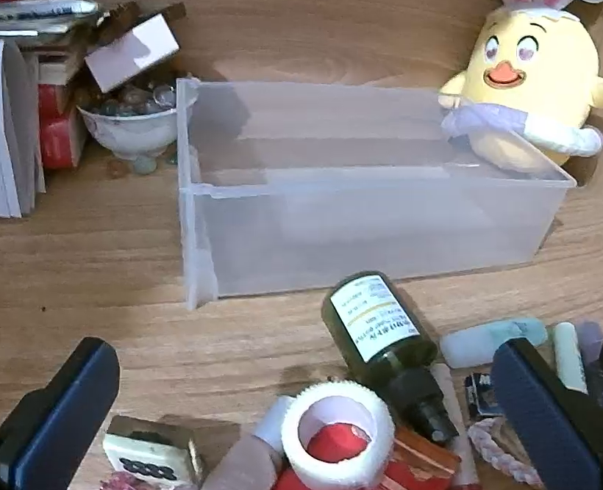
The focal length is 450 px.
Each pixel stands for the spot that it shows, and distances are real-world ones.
What is the direct line distance between the point at (430,81) and the point at (556,487)?
Answer:
0.489 m
What's the range from the camera to the point at (430,81)?
Answer:
0.484 m
So how far away from us is the point at (441,377) in this picture?
Answer:
0.208 m
Distance of the point at (337,375) relative to the point at (302,37)?
Answer:
0.336 m
